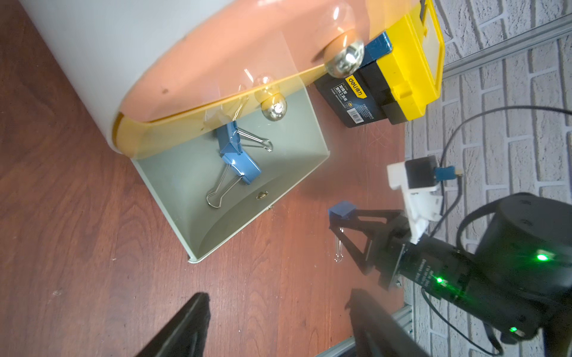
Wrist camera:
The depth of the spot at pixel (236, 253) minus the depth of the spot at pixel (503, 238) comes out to 4.3 inches.
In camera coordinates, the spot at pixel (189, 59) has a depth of 2.5 inches.
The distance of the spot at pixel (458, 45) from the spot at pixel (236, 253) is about 31.5 inches.
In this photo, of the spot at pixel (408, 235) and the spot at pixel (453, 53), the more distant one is the spot at pixel (453, 53).
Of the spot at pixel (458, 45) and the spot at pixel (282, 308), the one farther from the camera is the spot at pixel (458, 45).
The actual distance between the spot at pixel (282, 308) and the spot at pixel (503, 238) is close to 12.0 inches.
